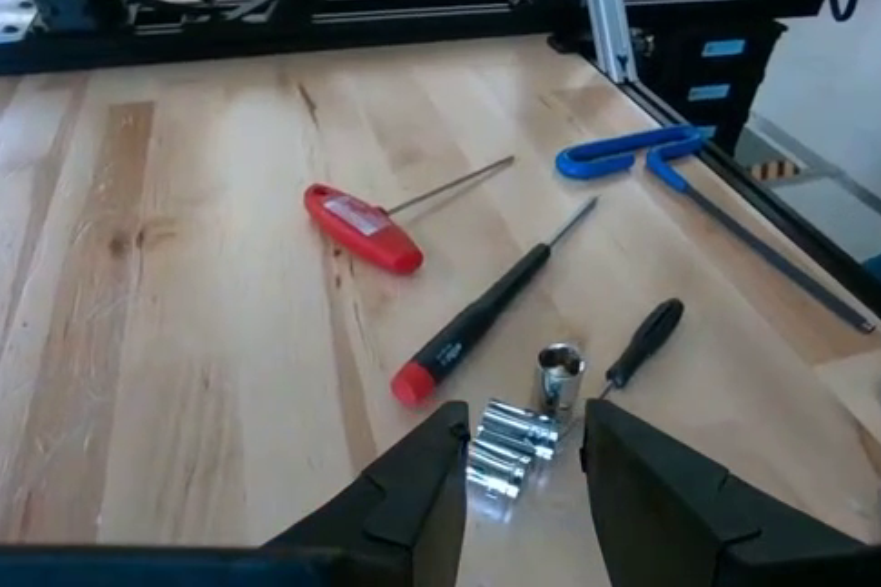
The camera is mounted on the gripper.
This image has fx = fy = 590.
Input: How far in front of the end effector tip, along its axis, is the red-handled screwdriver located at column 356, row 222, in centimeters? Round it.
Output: 18cm.
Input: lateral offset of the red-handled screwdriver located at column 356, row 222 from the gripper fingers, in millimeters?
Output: 68mm to the left.
